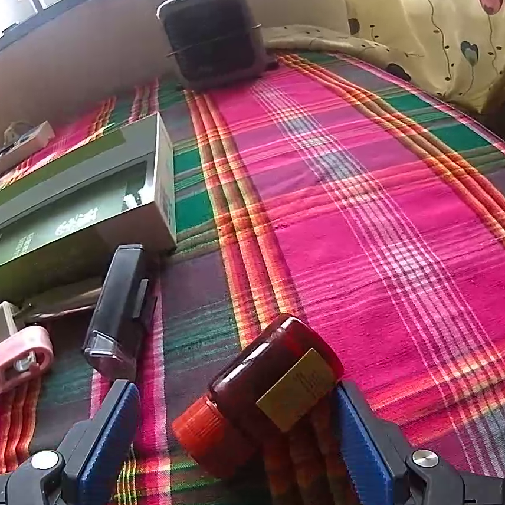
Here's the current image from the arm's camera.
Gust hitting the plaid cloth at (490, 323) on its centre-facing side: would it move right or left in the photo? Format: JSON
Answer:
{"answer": "right"}
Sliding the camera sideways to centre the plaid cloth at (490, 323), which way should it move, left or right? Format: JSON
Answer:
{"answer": "right"}
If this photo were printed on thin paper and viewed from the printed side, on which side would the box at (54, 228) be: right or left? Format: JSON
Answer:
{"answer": "left"}
